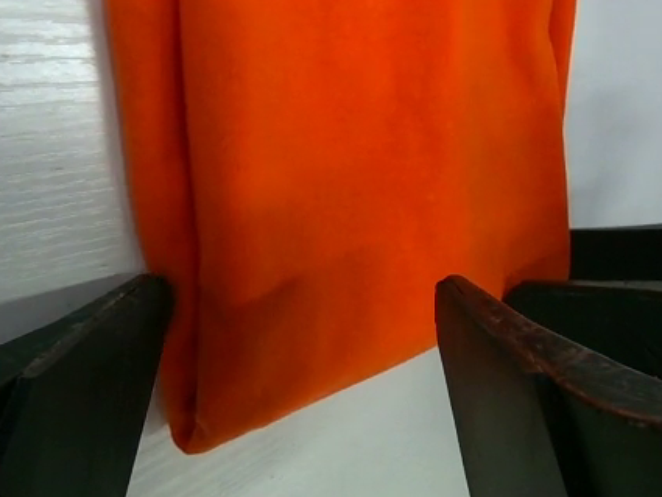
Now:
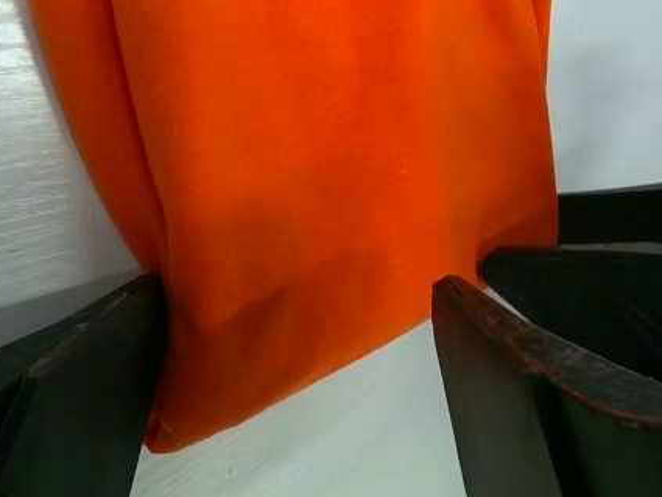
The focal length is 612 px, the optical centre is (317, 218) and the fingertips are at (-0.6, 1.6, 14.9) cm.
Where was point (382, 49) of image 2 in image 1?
[416, 81]
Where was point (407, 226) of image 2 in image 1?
[432, 249]
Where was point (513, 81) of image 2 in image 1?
[533, 121]
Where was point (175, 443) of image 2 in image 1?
[207, 442]
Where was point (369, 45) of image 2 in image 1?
[406, 78]
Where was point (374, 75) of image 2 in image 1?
[408, 106]
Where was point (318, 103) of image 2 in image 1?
[357, 128]
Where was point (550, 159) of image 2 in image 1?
[564, 196]
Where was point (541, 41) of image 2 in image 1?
[560, 86]
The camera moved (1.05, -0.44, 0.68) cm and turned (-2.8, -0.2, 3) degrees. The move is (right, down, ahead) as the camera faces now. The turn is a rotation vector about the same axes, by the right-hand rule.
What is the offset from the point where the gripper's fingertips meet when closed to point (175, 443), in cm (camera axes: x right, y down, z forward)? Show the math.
Same point in image 1: (207, 442)
Lens distortion: small
With the camera's turn undone = (207, 442) rotated by (2.8, 0.2, -3) degrees = (222, 414)
Shift in x = 222 - 175 = 47 px
Pixels from centre = 222 - 317 = -95 px
Depth = (focal length × move right - pixels from centre × move ahead) / shift = (612 × 1.05 - (-95) × 0.68) / 47 = (642.6 - (-64.6)) / 47 = 707.2 / 47 = 15.0 cm
Right of the camera = (x - centre x) × depth / focal length = (175 - 317) × 15.0 / 612 = -3.5 cm
Down from the camera = (y - centre y) × depth / focal length = (443 - 218) × 15.0 / 612 = 5.5 cm
From the fingertips = (right, down, depth) - fingertips = (-3.5, 5.5, 15.0) - (-0.6, 1.6, 14.9) = (-2.9, 3.9, 0.1) cm
Between the fingers? no
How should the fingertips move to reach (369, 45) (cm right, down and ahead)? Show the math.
Same point in image 1: (406, 78)
Lens distortion: small
With the camera's turn undone = (406, 78) rotated by (2.8, 0.2, -3) degrees = (401, 41)
Shift in x = 401 - 369 = 32 px
Pixels from centre = 401 - 317 = 84 px
Depth = (focal length × move right - pixels from centre × move ahead) / shift = (612 × 1.05 - 84 × 0.68) / 32 = (642.6 - 57.12) / 32 = 585.48 / 32 = 18.3 cm
Right of the camera = (x - centre x) × depth / focal length = (369 - 317) × 18.3 / 612 = 1.6 cm
Down from the camera = (y - centre y) × depth / focal length = (45 - 218) × 18.3 / 612 = -5.2 cm
From the fingertips = (right, down, depth) - fingertips = (1.6, -5.2, 18.3) - (-0.6, 1.6, 14.9) = (2.2, -6.8, 3.4) cm
Between the fingers? no
